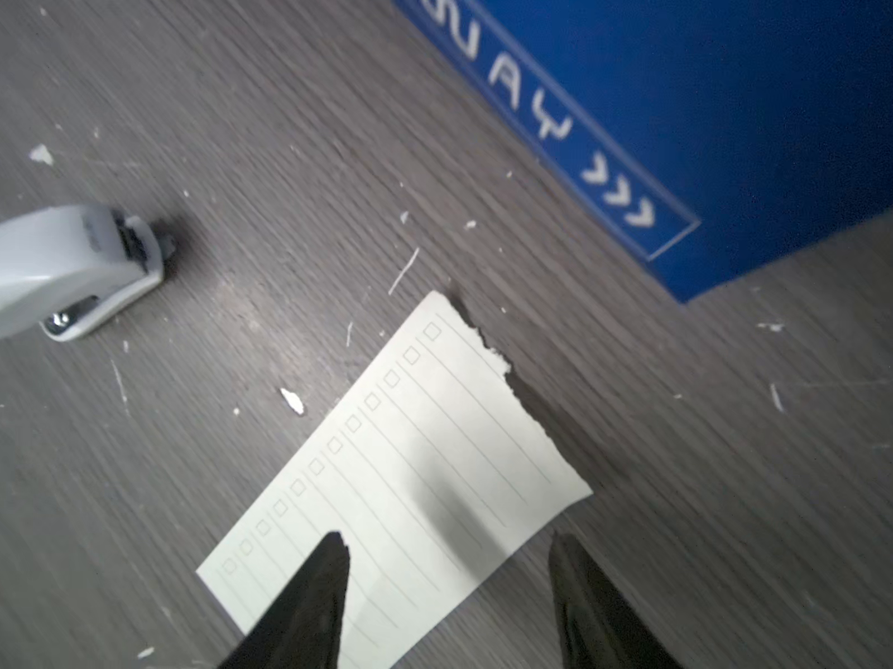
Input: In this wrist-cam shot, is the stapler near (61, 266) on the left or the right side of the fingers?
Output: Looks like left.
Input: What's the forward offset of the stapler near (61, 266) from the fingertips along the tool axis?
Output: 1.7 in.
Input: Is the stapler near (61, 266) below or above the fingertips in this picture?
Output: The stapler near (61, 266) appears above the fingertips in the picture.
